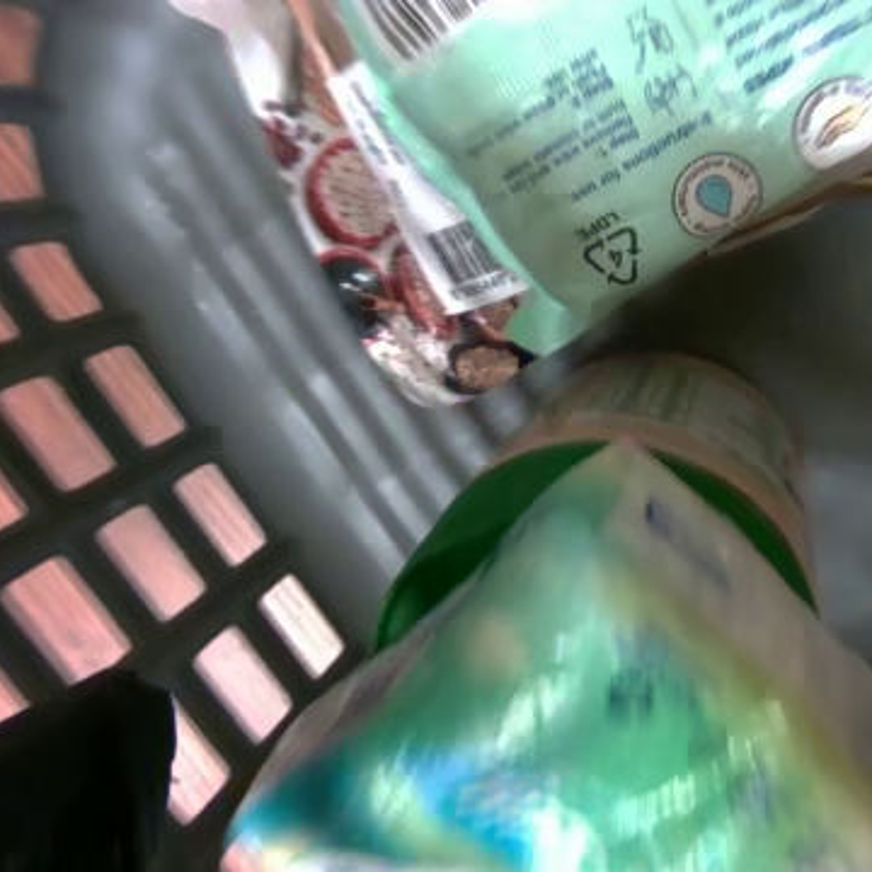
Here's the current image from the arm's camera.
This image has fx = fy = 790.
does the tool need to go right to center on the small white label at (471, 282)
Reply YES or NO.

NO

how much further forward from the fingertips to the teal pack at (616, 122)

5.1 centimetres

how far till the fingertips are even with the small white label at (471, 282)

8.2 centimetres

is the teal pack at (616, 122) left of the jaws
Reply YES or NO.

NO

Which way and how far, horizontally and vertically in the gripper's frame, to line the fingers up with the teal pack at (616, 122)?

right 1.2 centimetres, up 6.3 centimetres

